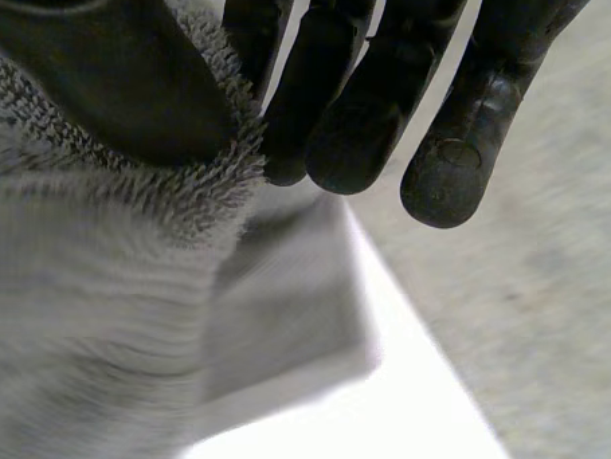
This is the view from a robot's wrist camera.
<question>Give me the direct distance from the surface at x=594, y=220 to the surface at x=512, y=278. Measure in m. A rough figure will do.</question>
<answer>0.10 m</answer>
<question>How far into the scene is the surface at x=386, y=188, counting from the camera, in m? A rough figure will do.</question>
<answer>0.64 m</answer>
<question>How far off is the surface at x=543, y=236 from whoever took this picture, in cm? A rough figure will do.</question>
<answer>58 cm</answer>
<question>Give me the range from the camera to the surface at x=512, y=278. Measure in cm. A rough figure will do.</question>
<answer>60 cm</answer>
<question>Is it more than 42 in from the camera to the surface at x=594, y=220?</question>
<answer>no</answer>
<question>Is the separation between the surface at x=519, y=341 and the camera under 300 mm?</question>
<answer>no</answer>
